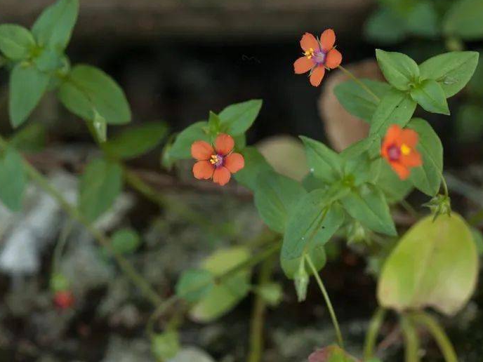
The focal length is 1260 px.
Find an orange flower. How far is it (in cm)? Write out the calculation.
Pixel: (318, 55)
Edges: (309, 83), (329, 29)
Size in the image = sqrt((329 - 309)**2 + (83 - 29)**2) = 58 px
True size ~ 1.1 cm
Distance = focal length * true size / size in the image = 1260 * 1.1 / 58 = 23.9 cm
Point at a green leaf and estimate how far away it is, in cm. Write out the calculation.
Pixel: (431, 266)
Edges: (385, 306), (470, 231)
Size in the image = sqrt((470 - 385)**2 + (306 - 231)**2) = 113 px
True size ~ 2.3 cm
Distance = focal length * true size / size in the image = 1260 * 2.3 / 113 = 25.6 cm
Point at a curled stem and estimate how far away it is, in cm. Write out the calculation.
Pixel: (327, 301)
Edges: (306, 254), (344, 346)
Size in the image = sqrt((344 - 306)**2 + (346 - 254)**2) = 100 px
True size ~ 1.9 cm
Distance = focal length * true size / size in the image = 1260 * 1.9 / 100 = 23.9 cm
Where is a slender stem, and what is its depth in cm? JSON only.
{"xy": [64, 204], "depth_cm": 28.2}
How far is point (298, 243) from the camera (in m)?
0.23
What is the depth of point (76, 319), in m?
0.29
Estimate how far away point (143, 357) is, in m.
0.29
